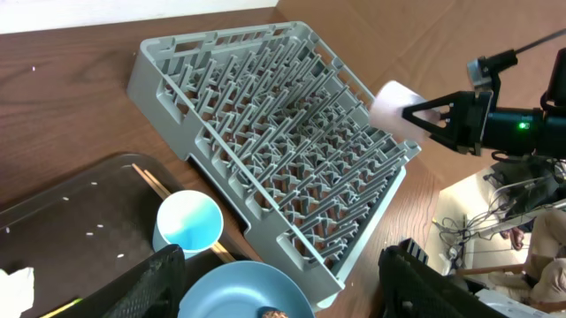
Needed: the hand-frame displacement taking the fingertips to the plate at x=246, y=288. Left by 5.4 cm, down by 26.6 cm and forward by 20.9 cm.
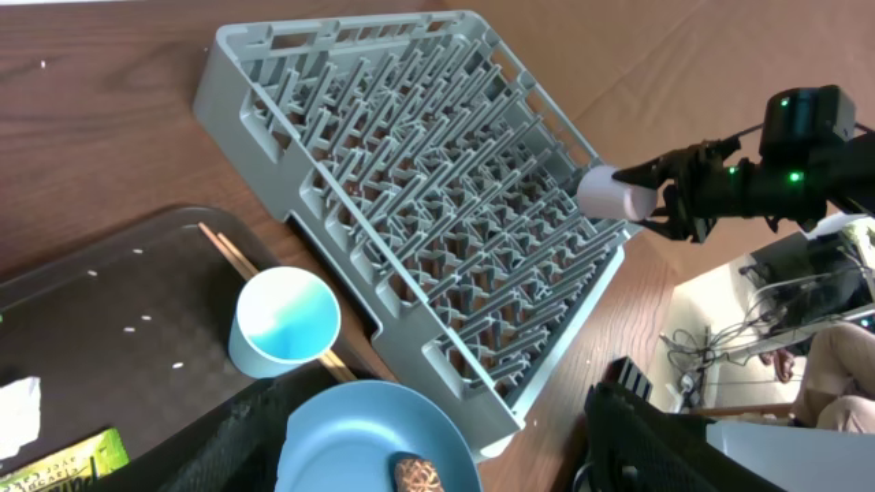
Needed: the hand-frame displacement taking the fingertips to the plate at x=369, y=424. Left by 6.4 cm, down by 24.7 cm and forward by 21.7 cm.
